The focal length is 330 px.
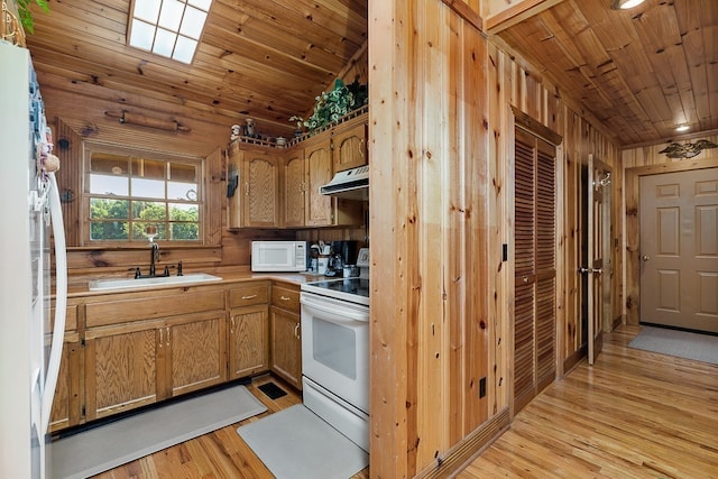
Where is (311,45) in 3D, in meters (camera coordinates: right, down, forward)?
(-0.43, -1.74, 3.00)

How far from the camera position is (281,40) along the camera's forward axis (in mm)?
2887

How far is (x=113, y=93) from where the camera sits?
9.04 ft

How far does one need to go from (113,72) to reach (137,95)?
22cm

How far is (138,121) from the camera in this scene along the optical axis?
2852 mm

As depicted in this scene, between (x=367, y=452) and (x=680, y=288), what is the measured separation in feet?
14.8

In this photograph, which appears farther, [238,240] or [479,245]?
[238,240]

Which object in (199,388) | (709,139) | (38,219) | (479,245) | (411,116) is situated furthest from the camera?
(709,139)

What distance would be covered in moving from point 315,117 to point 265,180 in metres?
0.78

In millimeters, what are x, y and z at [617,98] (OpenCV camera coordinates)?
(2268, -1240, 2936)

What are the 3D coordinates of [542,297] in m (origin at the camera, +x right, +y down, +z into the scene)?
(1.39, 0.44, 2.54)

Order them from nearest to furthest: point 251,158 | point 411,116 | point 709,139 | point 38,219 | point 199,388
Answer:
point 38,219, point 411,116, point 199,388, point 251,158, point 709,139

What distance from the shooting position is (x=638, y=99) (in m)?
2.97

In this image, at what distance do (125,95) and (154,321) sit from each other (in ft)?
6.29

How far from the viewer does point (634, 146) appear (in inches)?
172

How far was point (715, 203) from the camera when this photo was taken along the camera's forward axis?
3.81 m

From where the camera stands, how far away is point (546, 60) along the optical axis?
2309 mm

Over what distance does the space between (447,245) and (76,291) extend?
2.32m

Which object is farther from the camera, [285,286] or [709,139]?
[709,139]

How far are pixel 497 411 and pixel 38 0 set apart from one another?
2.87m

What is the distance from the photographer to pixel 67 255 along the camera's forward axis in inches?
100

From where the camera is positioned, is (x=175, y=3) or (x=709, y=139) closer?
(x=175, y=3)

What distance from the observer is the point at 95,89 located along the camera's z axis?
2.67 metres
